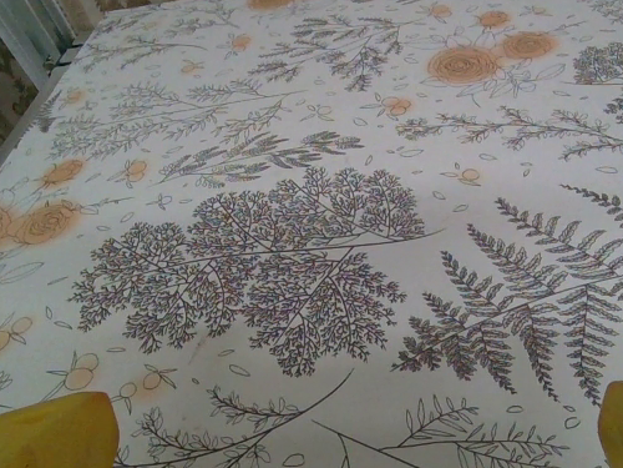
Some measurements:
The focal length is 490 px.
Query: How much distance lies between the surface at <302, 187> and the flowered bench seen at <318, 84>, point to point?
Result: 3.5 inches
Query: Tell me the distance between the surface at <541, 363> and the surface at <611, 190>.
Result: 3.5 inches
Query: What depth would a depth sensor at the camera report for the flowered bench seen at <318, 84>?
Result: 11.5 inches
Query: Please estimate how far the surface at <71, 215> lies from the surface at <531, 447>.
Result: 9.2 inches
Query: distance camera the surface at <262, 427>
Result: 6.5 inches
Query: How far is it from the surface at <262, 427> over to the surface at <439, 365>?
Result: 2.5 inches
